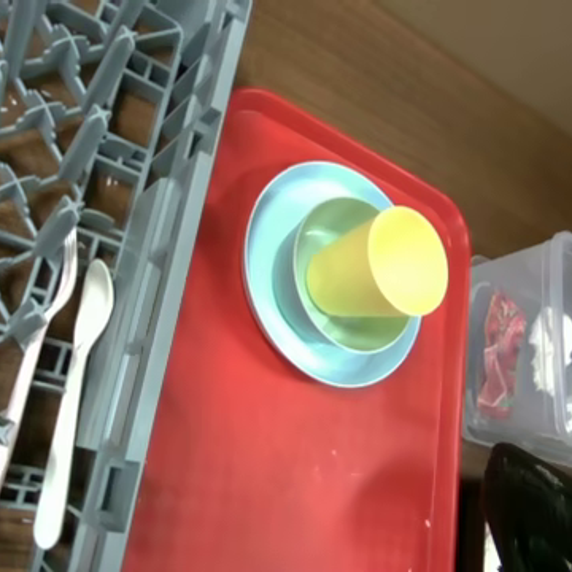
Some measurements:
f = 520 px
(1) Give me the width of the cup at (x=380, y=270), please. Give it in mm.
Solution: 69 mm
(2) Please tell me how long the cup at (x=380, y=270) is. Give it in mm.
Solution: 98 mm
